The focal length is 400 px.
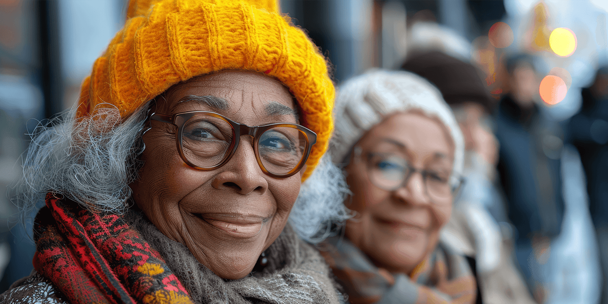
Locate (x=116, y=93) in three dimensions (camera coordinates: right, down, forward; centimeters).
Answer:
(-62, -20, 132)

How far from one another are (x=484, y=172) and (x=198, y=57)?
9.56 feet

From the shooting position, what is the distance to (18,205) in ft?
5.11

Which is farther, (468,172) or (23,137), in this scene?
(468,172)

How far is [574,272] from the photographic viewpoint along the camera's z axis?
15.3 feet

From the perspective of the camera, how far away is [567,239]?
16.9 ft

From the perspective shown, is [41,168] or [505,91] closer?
[41,168]

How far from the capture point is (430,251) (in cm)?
224

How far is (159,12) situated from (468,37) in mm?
8196

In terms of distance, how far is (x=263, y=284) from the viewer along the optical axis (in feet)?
4.66

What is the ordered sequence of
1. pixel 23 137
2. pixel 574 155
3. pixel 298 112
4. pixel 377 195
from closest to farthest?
pixel 298 112 < pixel 377 195 < pixel 23 137 < pixel 574 155

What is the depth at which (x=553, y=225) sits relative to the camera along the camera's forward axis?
402cm

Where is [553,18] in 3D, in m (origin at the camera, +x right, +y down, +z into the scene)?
(5.08, -2.72, 8.06)

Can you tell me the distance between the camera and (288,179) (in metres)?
1.46

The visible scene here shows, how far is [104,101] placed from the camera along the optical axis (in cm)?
136

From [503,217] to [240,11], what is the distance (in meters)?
3.41

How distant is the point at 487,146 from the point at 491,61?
612cm

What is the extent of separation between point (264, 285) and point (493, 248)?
2.21m

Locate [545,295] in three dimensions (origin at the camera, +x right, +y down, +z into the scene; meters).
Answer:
(2.41, 1.43, 3.95)

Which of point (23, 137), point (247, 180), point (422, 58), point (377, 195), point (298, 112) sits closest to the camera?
point (247, 180)

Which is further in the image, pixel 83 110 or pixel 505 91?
pixel 505 91

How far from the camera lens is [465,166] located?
3.33m

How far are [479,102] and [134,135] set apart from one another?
2.61 m
